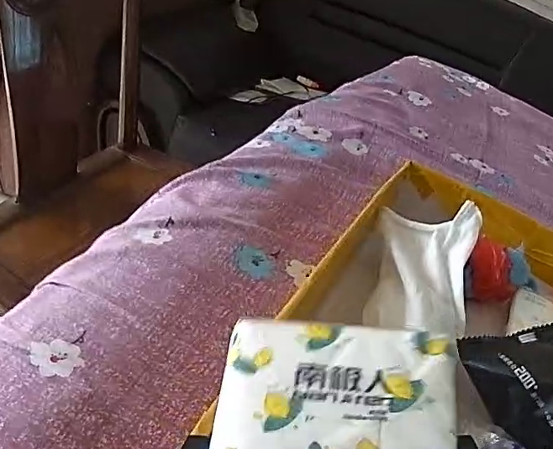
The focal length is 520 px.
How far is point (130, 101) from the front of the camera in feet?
2.807

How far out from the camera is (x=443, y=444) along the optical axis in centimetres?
9.7

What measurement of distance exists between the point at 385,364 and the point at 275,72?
5.139ft

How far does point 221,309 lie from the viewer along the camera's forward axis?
23.5 cm

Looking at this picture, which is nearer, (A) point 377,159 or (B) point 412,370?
(B) point 412,370

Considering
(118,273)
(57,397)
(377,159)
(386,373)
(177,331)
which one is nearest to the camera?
(386,373)

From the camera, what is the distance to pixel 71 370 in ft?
0.618

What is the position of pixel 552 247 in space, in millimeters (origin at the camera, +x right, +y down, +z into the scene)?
(181, 10, 307)

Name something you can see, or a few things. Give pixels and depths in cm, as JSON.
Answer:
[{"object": "black packet", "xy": [552, 410], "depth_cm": 18.4}, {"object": "yellow tray", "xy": [325, 269], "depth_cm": 22.4}, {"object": "table", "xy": [65, 385], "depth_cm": 18.2}]

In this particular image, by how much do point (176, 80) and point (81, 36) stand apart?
27.2cm

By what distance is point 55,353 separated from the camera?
19.3cm

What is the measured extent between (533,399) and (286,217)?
17.2cm

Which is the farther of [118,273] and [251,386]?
[118,273]

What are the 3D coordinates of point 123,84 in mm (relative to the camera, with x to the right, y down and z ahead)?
(-260, -243, 831)

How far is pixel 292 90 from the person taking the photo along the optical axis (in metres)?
1.494

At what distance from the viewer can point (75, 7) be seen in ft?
3.571

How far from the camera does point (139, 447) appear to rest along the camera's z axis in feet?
0.555

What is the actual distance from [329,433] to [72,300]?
0.160m
